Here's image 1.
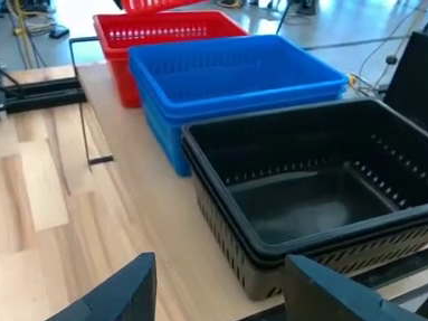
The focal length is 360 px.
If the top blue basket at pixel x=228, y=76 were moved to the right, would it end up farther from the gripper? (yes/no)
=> Yes
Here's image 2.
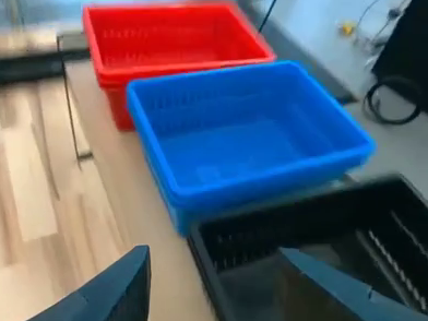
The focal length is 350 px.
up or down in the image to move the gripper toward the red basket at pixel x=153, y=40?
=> Up
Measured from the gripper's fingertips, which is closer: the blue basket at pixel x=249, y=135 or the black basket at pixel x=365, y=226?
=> The black basket
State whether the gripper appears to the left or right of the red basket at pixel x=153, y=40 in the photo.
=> Right
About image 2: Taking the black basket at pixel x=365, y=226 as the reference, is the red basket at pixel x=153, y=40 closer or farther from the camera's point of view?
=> Farther
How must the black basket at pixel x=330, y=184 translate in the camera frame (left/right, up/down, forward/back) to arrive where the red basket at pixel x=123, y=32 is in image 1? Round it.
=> 19 cm to the left, 19 cm up, 14 cm forward
